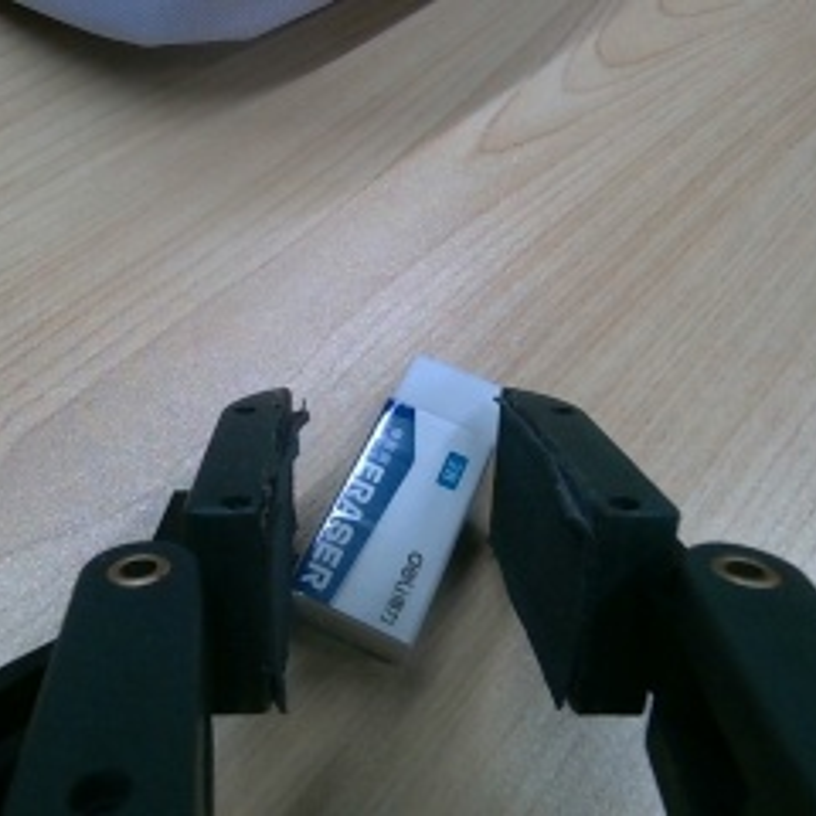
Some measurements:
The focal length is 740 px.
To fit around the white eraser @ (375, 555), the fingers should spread 17 mm.
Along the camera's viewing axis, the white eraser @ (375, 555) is 100 mm out.
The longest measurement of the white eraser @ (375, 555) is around 41 mm.
